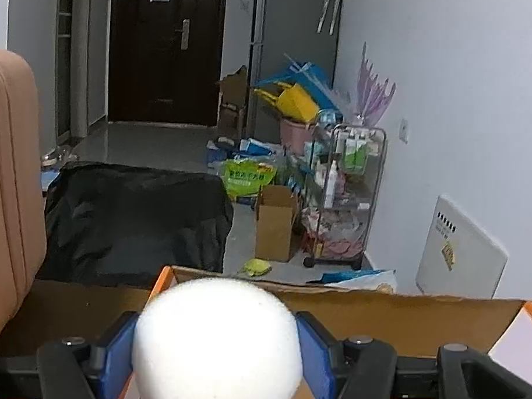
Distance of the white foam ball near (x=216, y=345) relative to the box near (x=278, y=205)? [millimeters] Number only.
1922
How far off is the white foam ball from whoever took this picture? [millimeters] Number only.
125
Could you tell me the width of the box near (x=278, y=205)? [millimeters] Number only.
170
